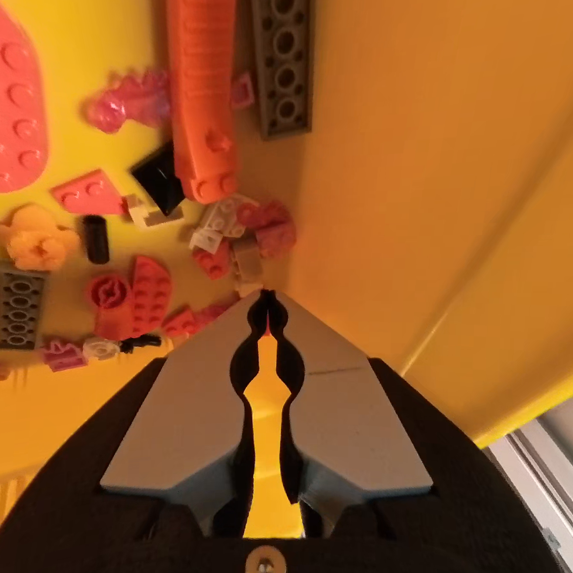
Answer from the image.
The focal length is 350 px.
Q1. How far is the spot at pixel <291, 247> beyond the spot at pixel <117, 404> as seen from the camera? Tell me briefly.
A1. Estimated 73 millimeters.

Q2. I'm trying to tell which is farther from the camera, the spot at pixel <20, 264> or the spot at pixel <373, 521>. Tell me briefly.
A2. The spot at pixel <20, 264>, it's more distant.

Q3. When you look at this picture and think about how far things are from the camera, which would you say is nearer, the spot at pixel <60, 175> or the spot at pixel <559, 465>? Tell me briefly.
A3. the spot at pixel <60, 175>

